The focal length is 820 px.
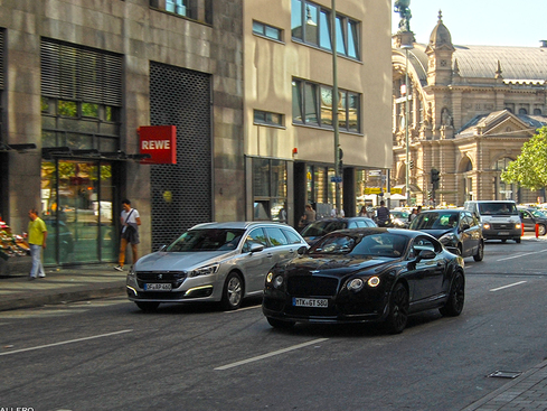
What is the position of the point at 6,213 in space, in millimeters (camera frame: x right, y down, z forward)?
(-6562, 192, 20038)

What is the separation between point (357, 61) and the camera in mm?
37990

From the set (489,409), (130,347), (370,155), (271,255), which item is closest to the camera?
(489,409)

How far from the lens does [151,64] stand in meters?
25.6

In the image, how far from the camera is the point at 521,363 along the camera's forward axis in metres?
9.06

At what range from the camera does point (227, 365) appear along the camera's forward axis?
29.5 ft

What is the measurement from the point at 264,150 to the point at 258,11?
5252mm

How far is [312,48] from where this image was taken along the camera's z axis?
3440cm

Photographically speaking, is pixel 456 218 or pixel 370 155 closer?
pixel 456 218

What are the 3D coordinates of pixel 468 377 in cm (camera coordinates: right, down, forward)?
(196, 173, 830)

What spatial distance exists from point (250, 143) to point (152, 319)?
58.0 feet

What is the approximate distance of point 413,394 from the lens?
24.8ft

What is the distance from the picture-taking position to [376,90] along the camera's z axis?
1567 inches

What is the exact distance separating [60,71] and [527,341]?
1538 cm

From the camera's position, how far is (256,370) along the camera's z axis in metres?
8.74

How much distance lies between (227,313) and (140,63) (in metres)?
12.8

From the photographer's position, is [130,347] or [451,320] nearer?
[130,347]

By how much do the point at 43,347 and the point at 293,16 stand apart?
25.1m

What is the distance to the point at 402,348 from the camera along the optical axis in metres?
10.1

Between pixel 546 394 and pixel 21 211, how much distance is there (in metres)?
15.9

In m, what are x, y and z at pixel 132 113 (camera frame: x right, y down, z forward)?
(-4.21, -2.74, 24.40)

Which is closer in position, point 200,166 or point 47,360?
point 47,360

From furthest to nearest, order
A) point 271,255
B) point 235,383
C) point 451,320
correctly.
point 271,255
point 451,320
point 235,383
